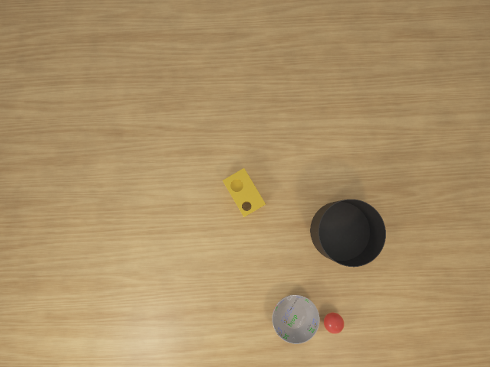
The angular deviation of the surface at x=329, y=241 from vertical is 90 degrees.
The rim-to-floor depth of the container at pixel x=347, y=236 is 0.08 metres.
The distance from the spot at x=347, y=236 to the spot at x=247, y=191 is 0.23 metres.
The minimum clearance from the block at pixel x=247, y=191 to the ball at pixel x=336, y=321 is 0.25 metres.
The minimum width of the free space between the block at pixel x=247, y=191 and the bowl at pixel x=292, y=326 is 0.18 metres.
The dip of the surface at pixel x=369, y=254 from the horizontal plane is 90 degrees.
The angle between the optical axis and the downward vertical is 6 degrees.
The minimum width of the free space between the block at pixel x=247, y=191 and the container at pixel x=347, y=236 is 0.10 metres.
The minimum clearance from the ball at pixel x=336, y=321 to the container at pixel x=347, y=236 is 0.10 metres.
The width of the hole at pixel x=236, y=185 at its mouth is 0.03 metres.
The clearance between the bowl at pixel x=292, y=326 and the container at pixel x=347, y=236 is 0.09 metres.
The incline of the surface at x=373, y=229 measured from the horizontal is 89 degrees.
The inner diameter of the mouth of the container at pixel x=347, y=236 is 0.12 metres.
